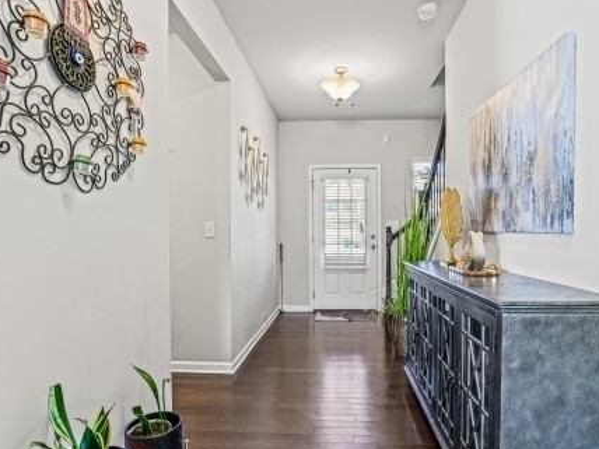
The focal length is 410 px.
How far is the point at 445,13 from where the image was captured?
2921 millimetres

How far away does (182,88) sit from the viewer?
3446mm

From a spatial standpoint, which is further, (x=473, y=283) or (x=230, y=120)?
(x=230, y=120)

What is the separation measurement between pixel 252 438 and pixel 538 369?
1.58 m

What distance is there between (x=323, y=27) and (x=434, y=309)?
232cm

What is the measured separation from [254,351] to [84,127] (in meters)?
2.85

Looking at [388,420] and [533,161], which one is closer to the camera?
[533,161]

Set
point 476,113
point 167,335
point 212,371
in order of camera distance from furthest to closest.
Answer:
point 212,371 > point 476,113 > point 167,335

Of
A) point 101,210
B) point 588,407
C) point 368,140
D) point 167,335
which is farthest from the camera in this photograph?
point 368,140

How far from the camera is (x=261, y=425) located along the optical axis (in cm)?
235

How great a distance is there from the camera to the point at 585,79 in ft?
4.73

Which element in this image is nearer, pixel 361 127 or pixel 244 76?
pixel 244 76

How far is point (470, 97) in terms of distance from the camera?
107 inches

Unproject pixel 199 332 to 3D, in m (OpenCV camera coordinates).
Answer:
(-0.80, 0.88, 3.33)

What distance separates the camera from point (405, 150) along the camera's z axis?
5.67 m

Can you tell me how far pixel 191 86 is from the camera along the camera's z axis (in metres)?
3.41

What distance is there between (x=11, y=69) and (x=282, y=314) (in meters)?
4.77

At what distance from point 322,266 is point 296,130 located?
77.3 inches

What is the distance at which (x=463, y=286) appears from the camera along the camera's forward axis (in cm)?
166

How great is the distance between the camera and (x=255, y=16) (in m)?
3.10

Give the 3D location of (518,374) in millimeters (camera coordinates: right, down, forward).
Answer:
(693, 473, 1215)

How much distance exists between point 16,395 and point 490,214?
225 cm

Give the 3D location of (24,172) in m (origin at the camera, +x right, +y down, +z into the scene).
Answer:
(-0.75, -0.14, 1.20)
